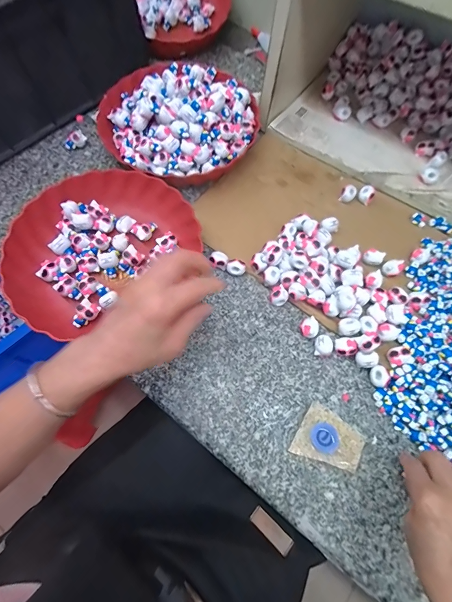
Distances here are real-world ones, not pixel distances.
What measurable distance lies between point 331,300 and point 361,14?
551 millimetres

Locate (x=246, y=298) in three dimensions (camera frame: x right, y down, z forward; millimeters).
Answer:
(29, -4, 428)

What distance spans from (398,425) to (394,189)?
0.34 metres

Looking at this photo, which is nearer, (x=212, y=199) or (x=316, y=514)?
(x=316, y=514)

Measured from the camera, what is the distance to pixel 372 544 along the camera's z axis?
0.33m

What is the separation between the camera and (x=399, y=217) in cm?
47.3

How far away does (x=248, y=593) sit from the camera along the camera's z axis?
0.38m

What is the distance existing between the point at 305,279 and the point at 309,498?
0.25 m

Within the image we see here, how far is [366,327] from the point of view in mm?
391

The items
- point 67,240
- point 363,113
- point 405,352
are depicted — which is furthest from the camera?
point 363,113

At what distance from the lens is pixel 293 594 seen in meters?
0.43

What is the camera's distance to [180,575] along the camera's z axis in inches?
12.47

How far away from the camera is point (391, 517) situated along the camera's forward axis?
0.34m

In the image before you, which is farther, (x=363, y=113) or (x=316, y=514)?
(x=363, y=113)

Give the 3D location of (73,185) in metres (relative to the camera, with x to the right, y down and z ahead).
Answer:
(-0.212, -0.160, 0.436)

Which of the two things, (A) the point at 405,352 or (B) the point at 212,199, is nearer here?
(A) the point at 405,352

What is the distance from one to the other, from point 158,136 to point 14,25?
8.19 inches

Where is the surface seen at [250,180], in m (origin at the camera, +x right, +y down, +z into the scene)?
(0.039, -0.191, 0.494)

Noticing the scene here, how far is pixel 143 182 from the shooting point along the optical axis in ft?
1.47

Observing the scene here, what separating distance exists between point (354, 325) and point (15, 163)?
57.4 cm

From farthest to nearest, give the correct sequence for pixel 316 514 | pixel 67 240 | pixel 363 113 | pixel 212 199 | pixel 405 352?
pixel 363 113 > pixel 212 199 > pixel 67 240 > pixel 405 352 > pixel 316 514

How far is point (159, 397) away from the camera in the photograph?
1.236 feet

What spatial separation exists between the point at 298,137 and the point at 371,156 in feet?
0.40
